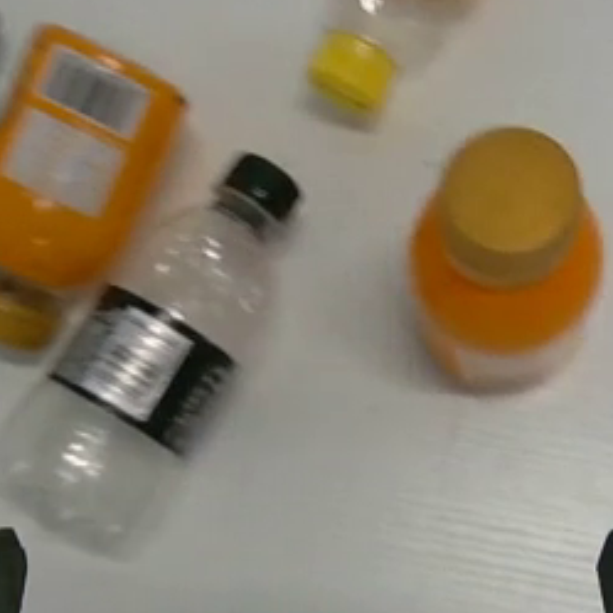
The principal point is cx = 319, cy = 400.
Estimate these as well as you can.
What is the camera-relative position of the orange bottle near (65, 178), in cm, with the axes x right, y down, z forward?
(-9.2, -8.0, 34.8)
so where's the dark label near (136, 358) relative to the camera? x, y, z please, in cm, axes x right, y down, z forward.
(-6.3, -1.5, 33.4)
